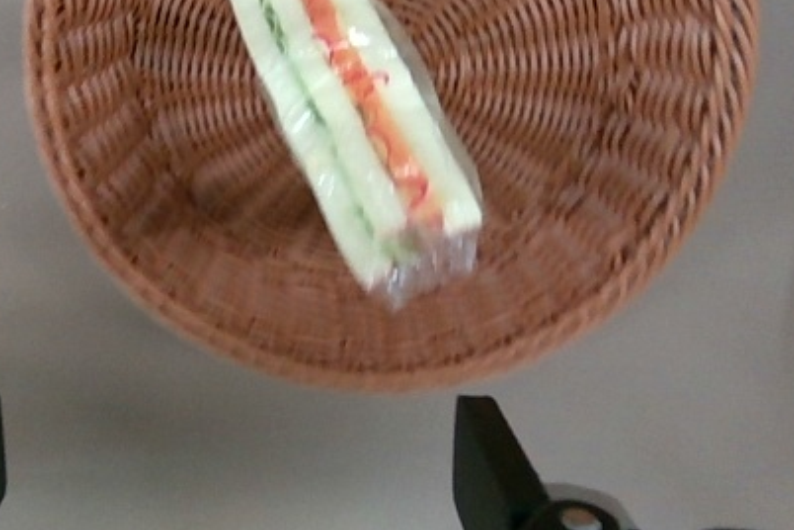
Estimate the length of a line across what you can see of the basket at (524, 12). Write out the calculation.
Physical size: about 28.4 cm
Edges: (26, 34), (753, 34)
Size in the image = 753 - 26 = 727 px
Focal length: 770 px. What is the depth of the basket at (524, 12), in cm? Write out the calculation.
Distance = focal length * physical size / size in the image = 770 * 28.4 / 727 = 30.1 cm
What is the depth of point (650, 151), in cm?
33.1
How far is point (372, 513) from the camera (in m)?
0.461
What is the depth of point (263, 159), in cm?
36.7
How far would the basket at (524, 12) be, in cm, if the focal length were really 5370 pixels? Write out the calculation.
Distance = focal length * physical size / size in the image = 5370 * 28.4 / 727 = 209.8 cm
